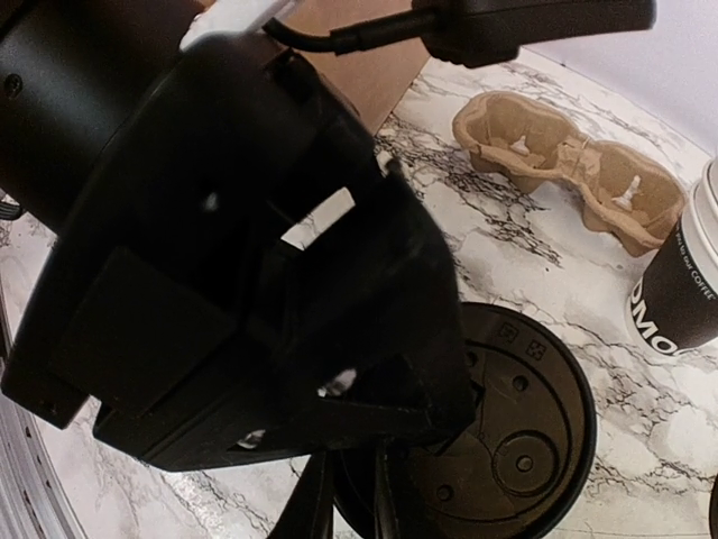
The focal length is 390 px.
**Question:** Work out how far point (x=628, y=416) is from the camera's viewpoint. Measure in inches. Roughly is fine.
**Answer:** 8

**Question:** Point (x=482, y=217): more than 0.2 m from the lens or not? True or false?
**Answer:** true

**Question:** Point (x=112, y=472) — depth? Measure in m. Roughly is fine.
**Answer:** 0.20

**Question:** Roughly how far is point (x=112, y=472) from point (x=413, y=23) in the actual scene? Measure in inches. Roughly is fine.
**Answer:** 11

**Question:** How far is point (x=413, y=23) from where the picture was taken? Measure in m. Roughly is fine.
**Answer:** 0.06

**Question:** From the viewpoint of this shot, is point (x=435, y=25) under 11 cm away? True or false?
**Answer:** true

